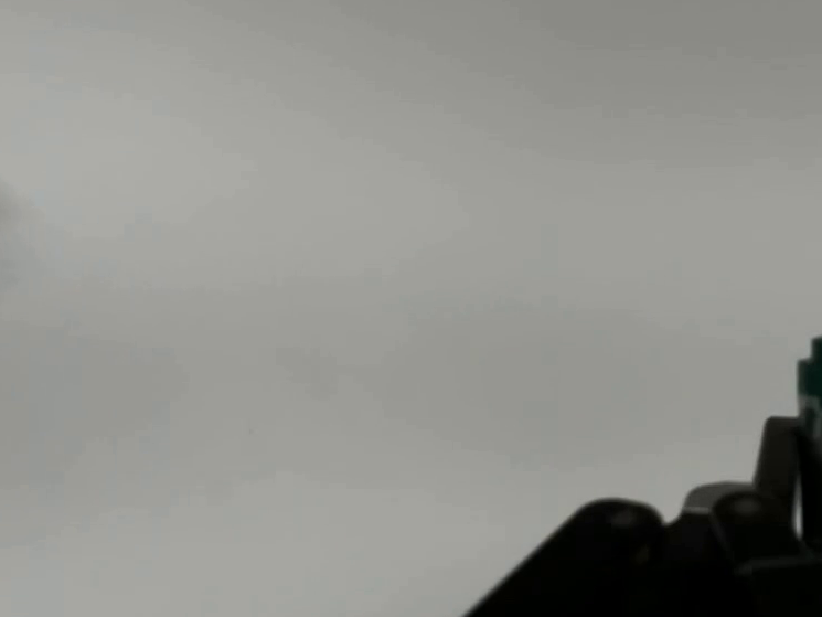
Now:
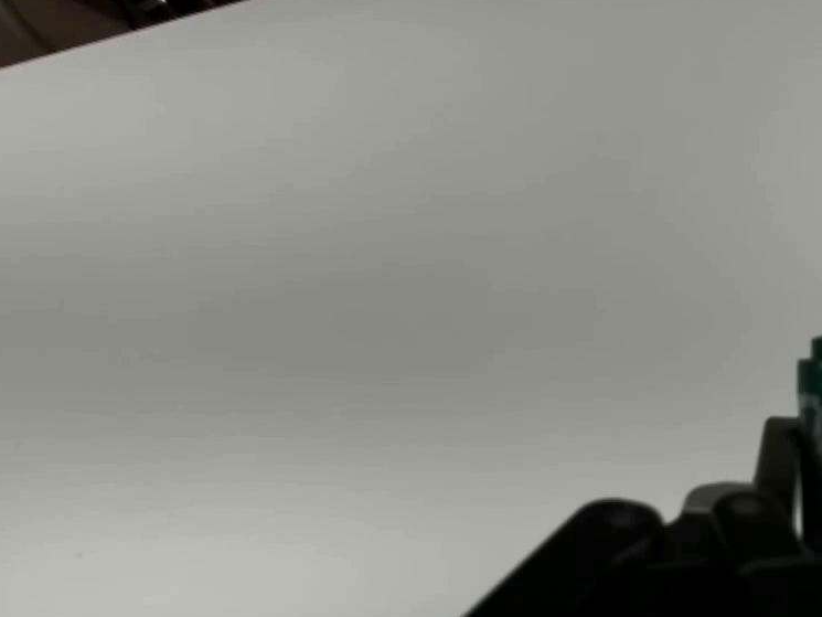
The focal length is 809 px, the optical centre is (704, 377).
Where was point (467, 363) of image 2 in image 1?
[628, 311]
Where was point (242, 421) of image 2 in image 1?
[409, 328]
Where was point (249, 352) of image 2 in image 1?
[422, 262]
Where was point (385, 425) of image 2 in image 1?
[542, 358]
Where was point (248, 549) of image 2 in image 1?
[403, 452]
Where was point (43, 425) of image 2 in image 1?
[229, 298]
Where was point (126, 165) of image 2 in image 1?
[324, 52]
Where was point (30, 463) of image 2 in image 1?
[215, 332]
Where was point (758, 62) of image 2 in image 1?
out of view
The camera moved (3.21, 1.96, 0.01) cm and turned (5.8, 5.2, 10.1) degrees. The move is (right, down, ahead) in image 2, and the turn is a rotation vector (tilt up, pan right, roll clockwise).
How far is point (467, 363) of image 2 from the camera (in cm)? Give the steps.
Same point in image 1: (628, 311)
Lens distortion: small
Without the rotation = (628, 311) rotated by (-5.8, -5.2, -10.1) degrees = (550, 413)
Shift in x = 550 - 467 = 83 px
Pixels from centre = 550 - 704 = -154 px
Depth = (focal length * move right - pixels from centre * move ahead) / shift = (809 * 3.21 - (-154) * 0.01) / 83 = (2596.89 - (-1.54)) / 83 = 2598.43 / 83 = 31.3 cm
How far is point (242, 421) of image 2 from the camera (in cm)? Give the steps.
Same point in image 1: (409, 328)
Lens distortion: small
Without the rotation = (409, 328) rotated by (-5.8, -5.2, -10.1) degrees = (325, 471)
Shift in x = 325 - 242 = 83 px
Pixels from centre = 325 - 704 = -379 px
Depth = (focal length * move right - pixels from centre * move ahead) / shift = (809 * 3.21 - (-379) * 0.01) / 83 = (2596.89 - (-3.79)) / 83 = 2600.68 / 83 = 31.3 cm
